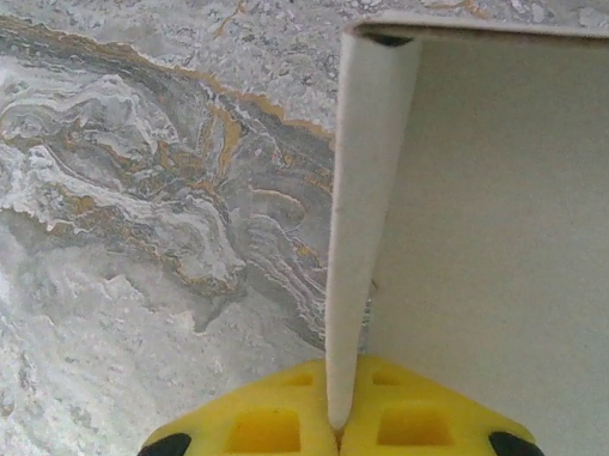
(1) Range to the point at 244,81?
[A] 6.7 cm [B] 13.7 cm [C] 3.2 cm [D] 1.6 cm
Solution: [B]
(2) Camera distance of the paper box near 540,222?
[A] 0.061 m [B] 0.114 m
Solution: [B]
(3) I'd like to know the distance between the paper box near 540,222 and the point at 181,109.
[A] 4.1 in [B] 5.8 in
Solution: [A]
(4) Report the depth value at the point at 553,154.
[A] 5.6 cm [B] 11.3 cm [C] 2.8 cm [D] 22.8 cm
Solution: [B]
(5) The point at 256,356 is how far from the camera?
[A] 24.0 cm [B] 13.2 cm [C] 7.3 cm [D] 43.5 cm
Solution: [B]
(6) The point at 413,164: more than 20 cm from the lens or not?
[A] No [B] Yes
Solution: [A]
